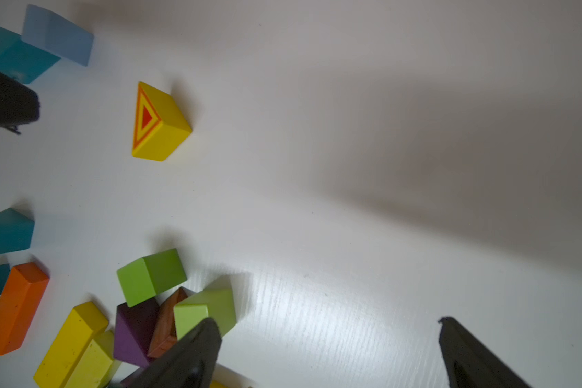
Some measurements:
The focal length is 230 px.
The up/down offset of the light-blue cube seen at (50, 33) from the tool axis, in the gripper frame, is twelve centimetres up.
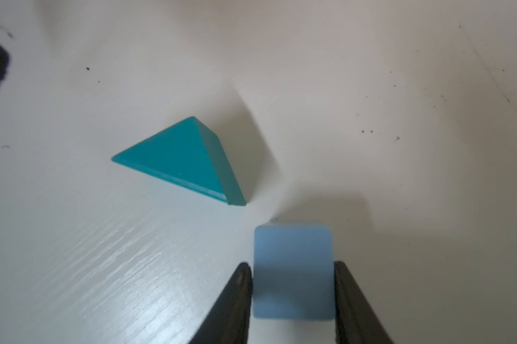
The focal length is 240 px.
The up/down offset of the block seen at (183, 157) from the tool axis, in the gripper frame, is four centimetres up.
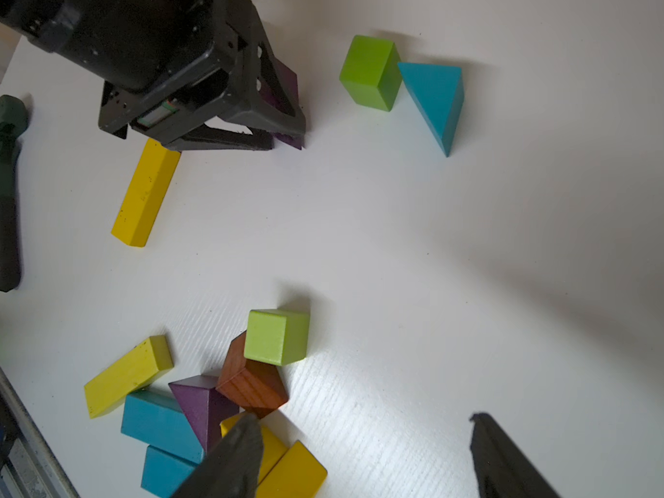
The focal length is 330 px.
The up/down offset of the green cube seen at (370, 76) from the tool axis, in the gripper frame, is nine centimetres up.
